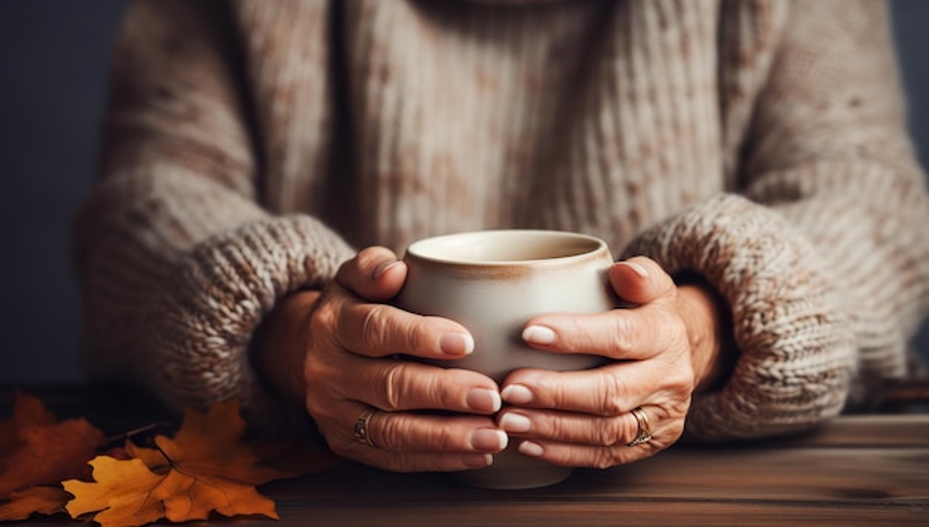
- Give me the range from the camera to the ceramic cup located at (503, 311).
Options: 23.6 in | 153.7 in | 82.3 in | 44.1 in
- 23.6 in
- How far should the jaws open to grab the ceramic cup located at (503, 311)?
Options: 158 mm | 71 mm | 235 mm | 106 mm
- 106 mm
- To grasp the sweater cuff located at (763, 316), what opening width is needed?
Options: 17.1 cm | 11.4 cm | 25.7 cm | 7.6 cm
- 11.4 cm
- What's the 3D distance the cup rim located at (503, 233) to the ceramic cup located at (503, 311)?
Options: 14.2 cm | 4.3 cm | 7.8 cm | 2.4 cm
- 7.8 cm
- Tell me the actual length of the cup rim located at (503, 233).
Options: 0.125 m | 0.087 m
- 0.087 m
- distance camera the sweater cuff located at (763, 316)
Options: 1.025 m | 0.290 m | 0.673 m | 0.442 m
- 0.673 m
